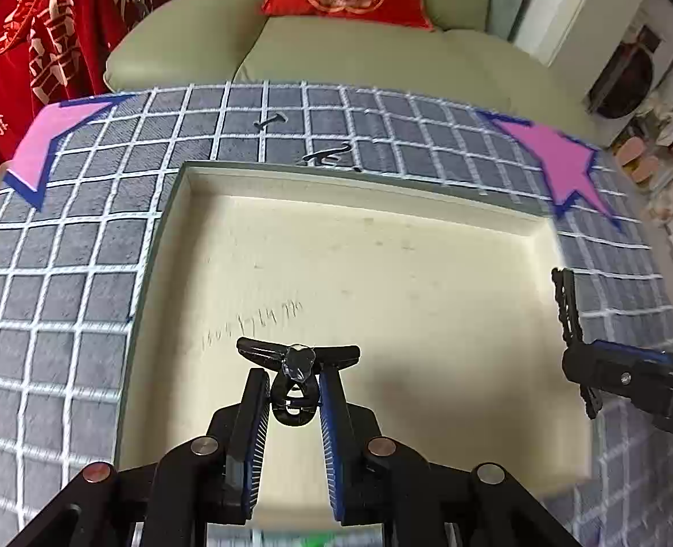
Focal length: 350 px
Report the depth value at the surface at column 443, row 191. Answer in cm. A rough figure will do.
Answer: 25 centimeters.
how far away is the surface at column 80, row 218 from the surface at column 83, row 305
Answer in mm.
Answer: 75 millimeters.
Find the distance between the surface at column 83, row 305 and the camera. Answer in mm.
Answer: 188 millimeters.
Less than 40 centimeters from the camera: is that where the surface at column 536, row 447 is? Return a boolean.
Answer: True
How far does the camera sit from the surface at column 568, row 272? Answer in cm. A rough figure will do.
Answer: 16 centimeters.
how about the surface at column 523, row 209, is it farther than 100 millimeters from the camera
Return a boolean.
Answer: True
